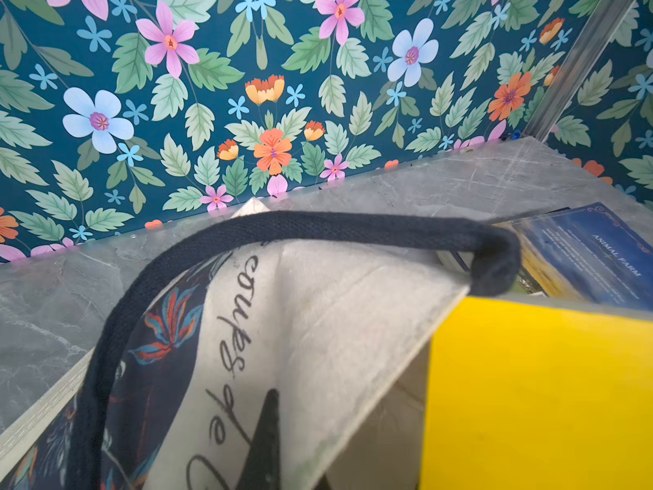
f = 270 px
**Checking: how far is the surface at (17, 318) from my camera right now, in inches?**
I'd say 13.6 in.

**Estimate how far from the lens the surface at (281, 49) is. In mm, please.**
It's roughly 380 mm from the lens.

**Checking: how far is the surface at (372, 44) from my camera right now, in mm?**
I'd estimate 418 mm.

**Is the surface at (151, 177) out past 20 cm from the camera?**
yep

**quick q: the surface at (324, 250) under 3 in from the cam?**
nope

